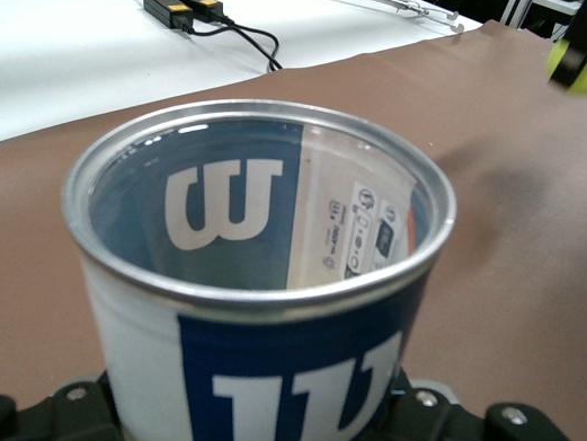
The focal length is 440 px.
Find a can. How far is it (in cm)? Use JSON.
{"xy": [259, 298], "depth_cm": 7.1}
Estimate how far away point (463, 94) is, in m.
0.669
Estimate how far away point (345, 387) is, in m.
0.086
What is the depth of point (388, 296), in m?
0.080
